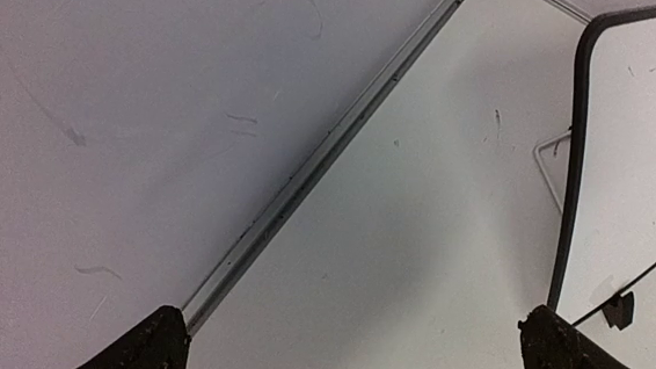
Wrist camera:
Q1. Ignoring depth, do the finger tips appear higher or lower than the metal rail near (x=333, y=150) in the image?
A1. lower

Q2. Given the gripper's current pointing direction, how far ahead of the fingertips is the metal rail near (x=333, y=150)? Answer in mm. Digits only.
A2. 219

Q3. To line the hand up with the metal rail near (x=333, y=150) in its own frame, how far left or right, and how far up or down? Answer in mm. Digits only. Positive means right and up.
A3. -21, -64

